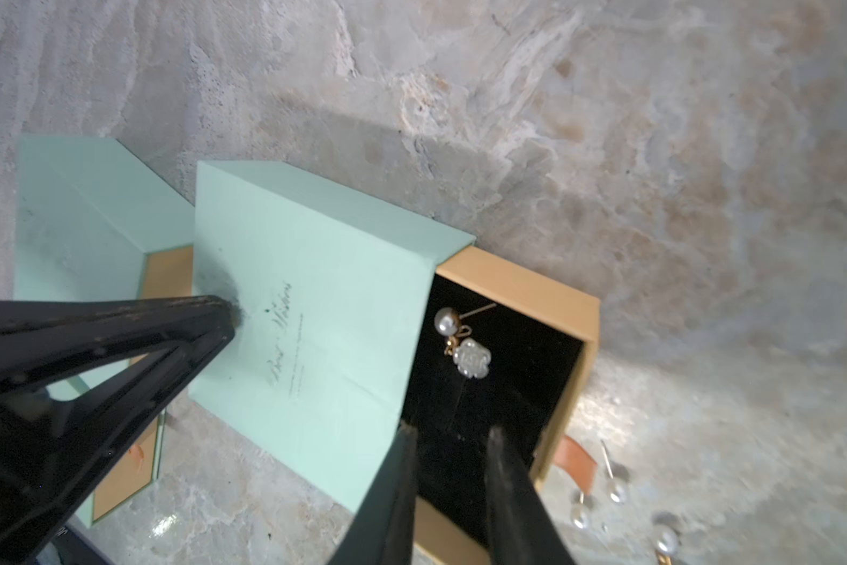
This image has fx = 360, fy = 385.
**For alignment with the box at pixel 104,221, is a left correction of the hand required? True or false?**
True.

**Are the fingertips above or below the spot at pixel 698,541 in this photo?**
Above.

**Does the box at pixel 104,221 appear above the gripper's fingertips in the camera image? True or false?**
True.

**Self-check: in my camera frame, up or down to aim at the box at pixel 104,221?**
Up.

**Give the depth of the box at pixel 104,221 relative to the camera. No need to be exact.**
15 cm.

